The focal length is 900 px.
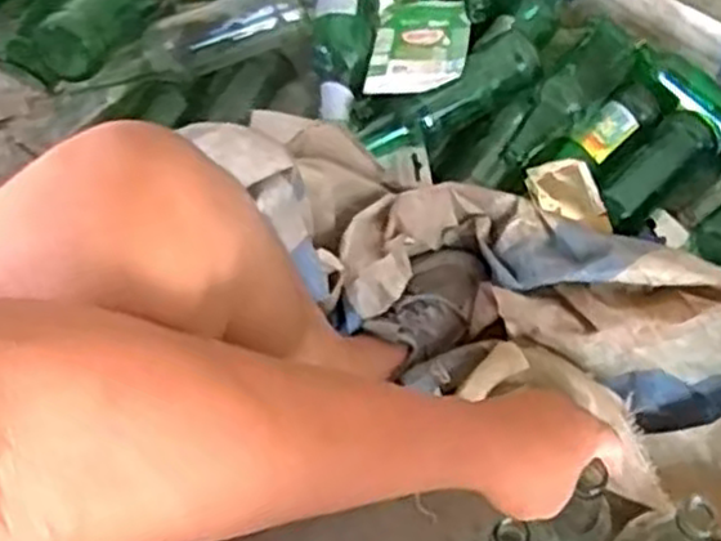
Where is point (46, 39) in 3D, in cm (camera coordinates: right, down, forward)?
(-32.2, -24.2, 98.8)

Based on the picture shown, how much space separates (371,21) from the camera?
1.06m

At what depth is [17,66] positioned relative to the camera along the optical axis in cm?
110.9

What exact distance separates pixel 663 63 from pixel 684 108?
0.292ft

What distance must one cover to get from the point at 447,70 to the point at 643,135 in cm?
25.3

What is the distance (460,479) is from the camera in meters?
0.50

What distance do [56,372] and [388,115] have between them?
0.68 m

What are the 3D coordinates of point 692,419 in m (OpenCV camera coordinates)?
(0.329, 0.148, 0.866)

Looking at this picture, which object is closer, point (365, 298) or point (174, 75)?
point (365, 298)

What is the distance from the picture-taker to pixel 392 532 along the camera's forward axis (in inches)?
34.08

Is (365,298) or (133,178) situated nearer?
(133,178)

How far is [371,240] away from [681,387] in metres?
0.34

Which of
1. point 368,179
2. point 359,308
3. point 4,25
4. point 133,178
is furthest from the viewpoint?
point 4,25

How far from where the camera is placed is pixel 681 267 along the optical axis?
0.84m

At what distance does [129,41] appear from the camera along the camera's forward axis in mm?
1084

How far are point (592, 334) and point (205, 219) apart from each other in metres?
0.51

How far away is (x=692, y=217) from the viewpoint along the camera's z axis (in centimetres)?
102.0

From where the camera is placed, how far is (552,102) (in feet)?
3.18

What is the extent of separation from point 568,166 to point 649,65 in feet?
0.71

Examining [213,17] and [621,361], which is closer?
[621,361]

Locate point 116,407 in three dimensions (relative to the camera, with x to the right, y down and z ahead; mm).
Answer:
(-86, 49, 339)

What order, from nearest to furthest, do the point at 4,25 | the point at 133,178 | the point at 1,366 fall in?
the point at 1,366, the point at 133,178, the point at 4,25

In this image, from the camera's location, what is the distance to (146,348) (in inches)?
14.07
